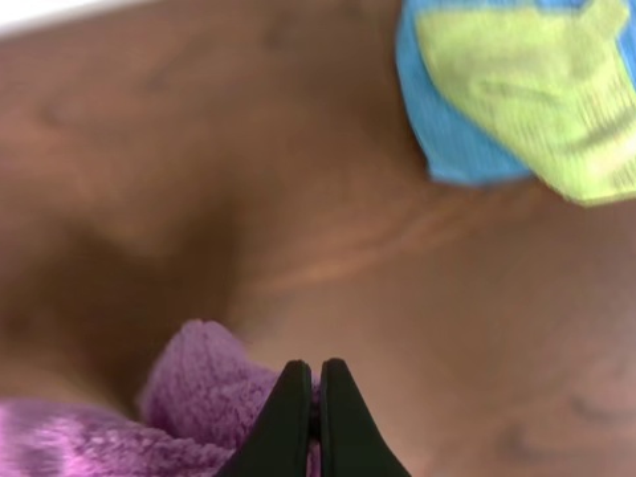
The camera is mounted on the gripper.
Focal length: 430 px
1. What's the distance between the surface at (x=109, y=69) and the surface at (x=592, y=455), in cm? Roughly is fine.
60
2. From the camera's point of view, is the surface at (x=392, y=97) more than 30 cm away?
Yes
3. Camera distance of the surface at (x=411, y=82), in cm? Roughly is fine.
45
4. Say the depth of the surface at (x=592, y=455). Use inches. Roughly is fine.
16
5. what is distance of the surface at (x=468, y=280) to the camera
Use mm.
422
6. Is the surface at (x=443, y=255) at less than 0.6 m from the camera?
Yes
